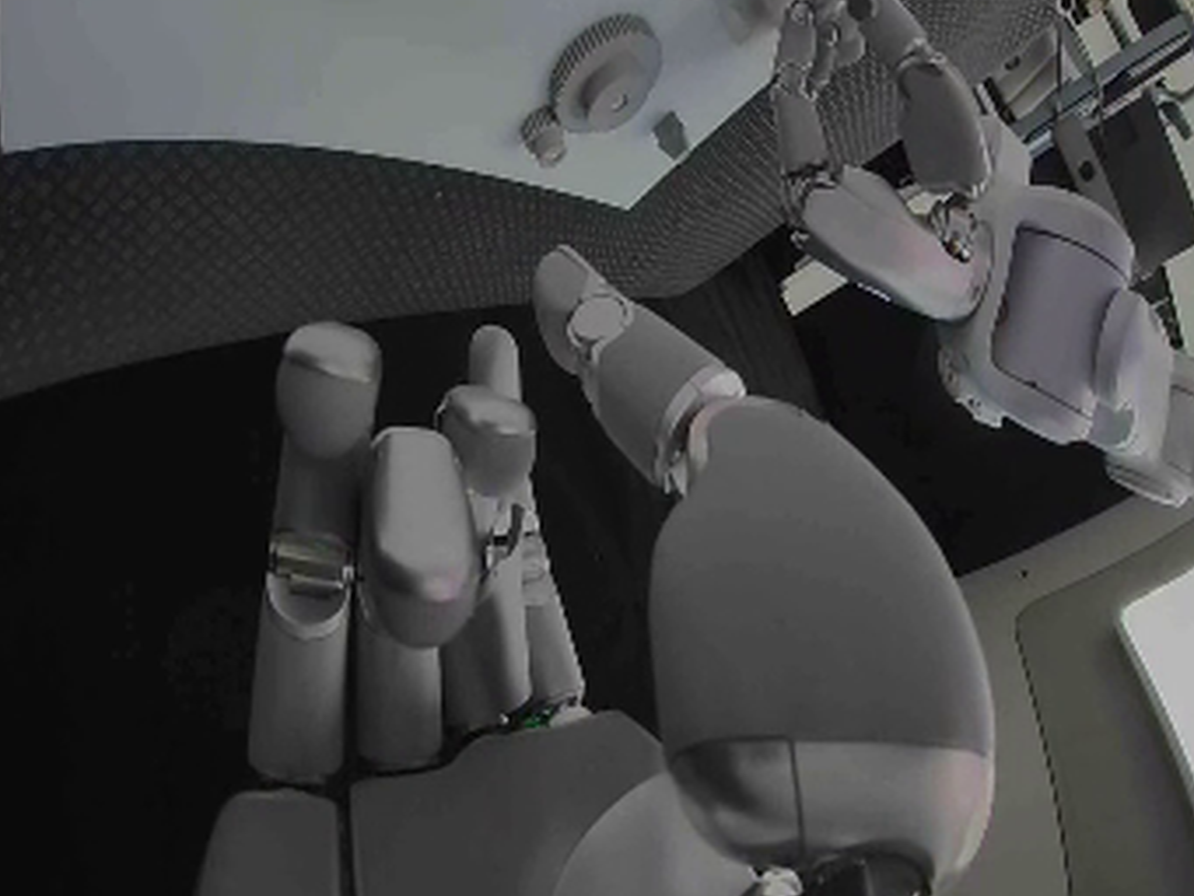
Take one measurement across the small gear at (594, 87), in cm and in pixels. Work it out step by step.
Physical size ≈ 5.6 cm
Edges: (560, 122), (649, 33)
Size in pixels = √((649 - 560)² + (122 - 33)²) = 126 px
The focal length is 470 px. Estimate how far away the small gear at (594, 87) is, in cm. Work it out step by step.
Depth = focal length × physical size / size in pixels = 470 × 5.6 / 126 = 20.9 cm
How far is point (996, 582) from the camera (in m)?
1.926
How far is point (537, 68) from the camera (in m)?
0.190
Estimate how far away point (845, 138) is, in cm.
46.1
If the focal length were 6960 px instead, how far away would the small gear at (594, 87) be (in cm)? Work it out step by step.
Depth = focal length × physical size / size in pixels = 6960 × 5.6 / 126 = 309.3 cm
